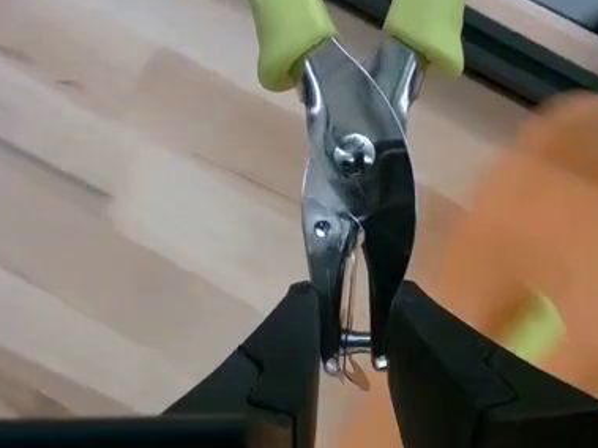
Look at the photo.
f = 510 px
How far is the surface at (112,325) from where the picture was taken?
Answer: Close to 24.7 centimeters.
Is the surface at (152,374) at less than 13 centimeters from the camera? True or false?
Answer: False.
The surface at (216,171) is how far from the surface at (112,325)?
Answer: About 9.0 centimeters apart.
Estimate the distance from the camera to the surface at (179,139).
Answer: Approximately 24.1 centimeters.
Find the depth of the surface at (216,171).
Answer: About 24.0 centimeters from the camera.
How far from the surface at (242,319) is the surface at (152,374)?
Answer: It comes to 5.2 centimeters.
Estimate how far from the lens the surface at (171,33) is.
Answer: It's roughly 24.0 centimeters from the lens.
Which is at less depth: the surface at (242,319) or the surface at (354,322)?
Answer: The surface at (354,322).
